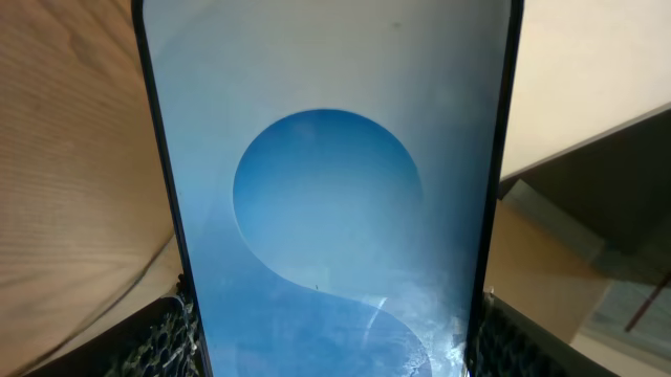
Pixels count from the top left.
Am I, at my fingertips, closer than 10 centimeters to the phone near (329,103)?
yes
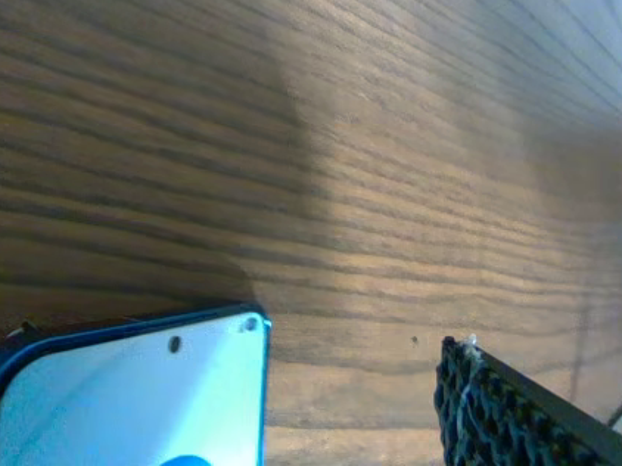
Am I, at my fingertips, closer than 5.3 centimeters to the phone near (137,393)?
yes
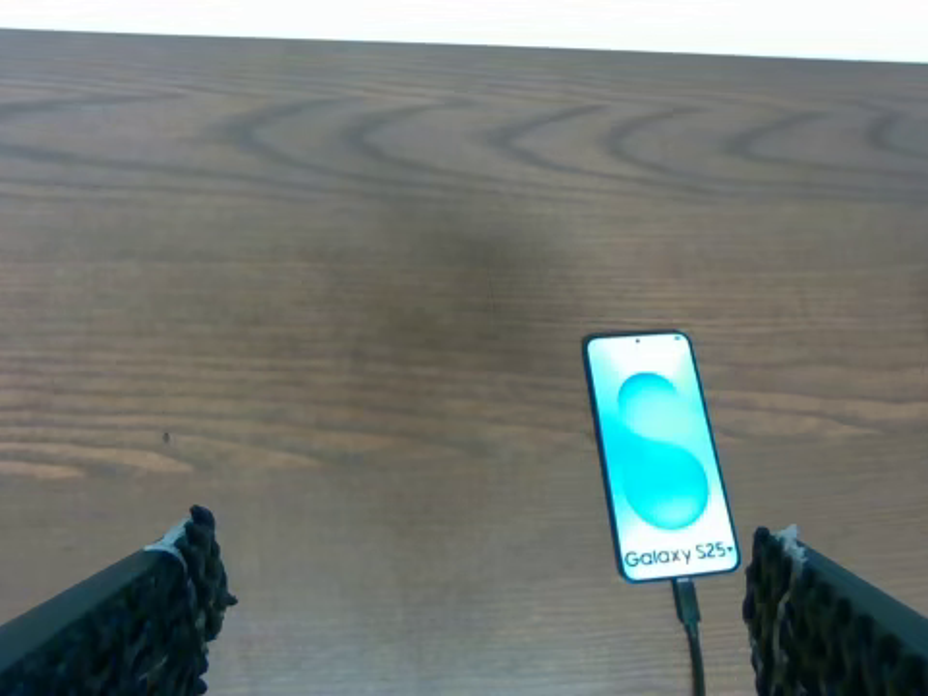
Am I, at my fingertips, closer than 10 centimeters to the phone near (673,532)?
no
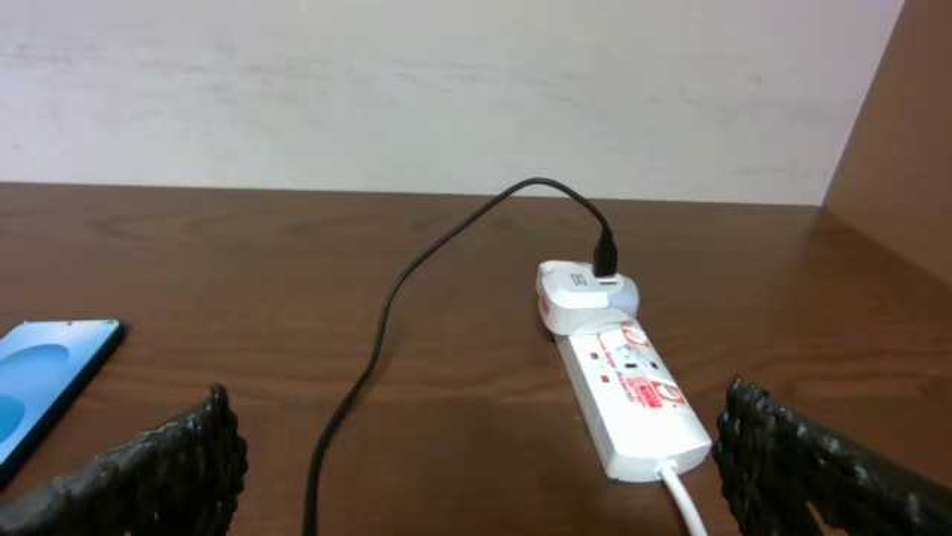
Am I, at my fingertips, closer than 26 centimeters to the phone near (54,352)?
no
